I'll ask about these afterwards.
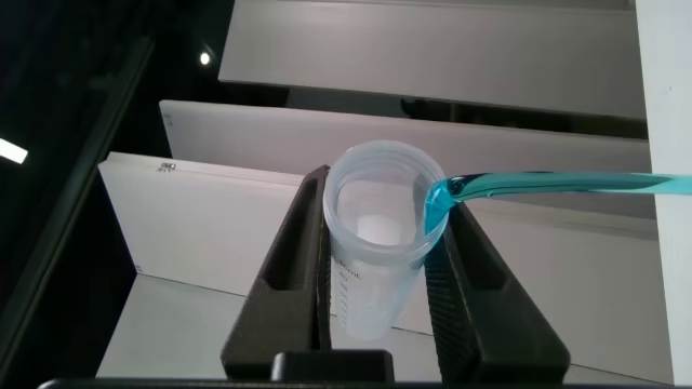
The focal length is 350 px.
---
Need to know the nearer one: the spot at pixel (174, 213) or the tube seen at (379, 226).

tube seen at (379, 226)

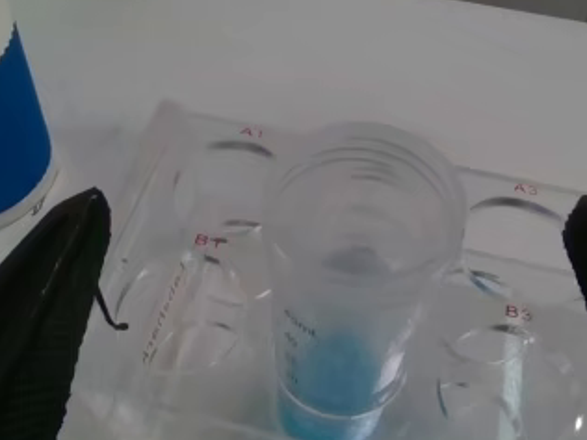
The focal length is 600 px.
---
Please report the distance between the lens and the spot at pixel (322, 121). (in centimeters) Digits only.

25.9

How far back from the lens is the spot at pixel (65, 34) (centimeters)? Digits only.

29.0

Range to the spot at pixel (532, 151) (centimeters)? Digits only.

24.9

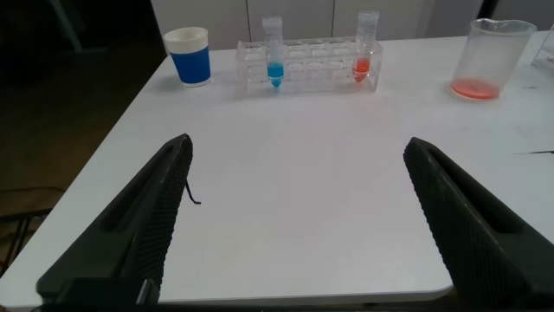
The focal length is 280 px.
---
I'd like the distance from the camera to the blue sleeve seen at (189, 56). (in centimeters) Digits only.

49.3

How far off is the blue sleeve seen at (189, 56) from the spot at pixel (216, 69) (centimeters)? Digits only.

10.1

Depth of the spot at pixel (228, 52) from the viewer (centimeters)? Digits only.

66.1

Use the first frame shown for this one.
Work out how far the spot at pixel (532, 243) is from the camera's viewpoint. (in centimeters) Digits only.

76.2

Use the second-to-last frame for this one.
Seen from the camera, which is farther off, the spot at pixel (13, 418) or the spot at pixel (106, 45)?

spot at pixel (106, 45)

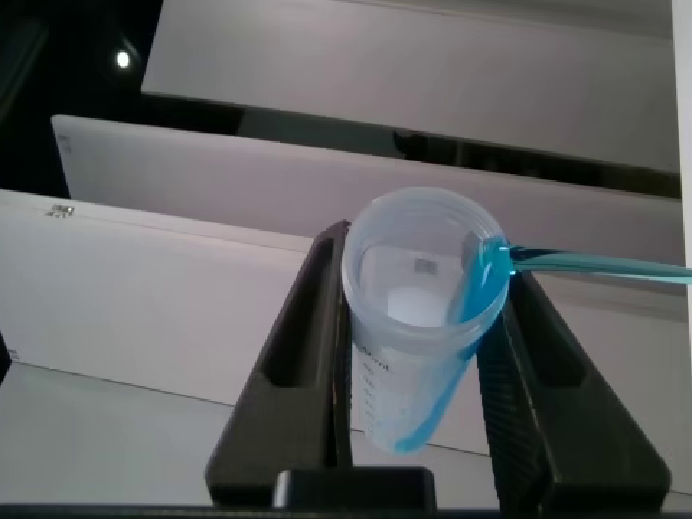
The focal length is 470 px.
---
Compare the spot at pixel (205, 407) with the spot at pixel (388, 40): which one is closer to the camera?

spot at pixel (205, 407)

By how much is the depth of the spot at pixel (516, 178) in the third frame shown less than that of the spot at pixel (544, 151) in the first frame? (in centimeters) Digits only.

61.0

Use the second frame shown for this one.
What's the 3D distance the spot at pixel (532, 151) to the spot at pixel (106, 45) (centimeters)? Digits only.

19.8

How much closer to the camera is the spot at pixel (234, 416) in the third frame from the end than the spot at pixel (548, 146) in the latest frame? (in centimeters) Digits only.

118.4

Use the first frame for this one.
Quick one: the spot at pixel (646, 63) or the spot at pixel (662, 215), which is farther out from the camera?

spot at pixel (646, 63)

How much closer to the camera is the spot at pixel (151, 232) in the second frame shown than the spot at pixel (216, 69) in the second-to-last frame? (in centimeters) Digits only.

36.3

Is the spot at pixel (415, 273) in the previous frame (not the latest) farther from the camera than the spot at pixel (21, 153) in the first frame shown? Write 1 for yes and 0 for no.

0

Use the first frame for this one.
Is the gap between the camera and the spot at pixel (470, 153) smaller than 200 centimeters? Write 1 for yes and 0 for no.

1

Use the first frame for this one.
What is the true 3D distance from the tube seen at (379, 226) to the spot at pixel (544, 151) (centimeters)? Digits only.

99.0

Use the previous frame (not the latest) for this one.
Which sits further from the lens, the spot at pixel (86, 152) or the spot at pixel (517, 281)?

spot at pixel (86, 152)

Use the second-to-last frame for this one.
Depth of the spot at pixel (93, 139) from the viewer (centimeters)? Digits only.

176.3

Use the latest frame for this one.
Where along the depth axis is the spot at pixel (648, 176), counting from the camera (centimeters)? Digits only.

137.3

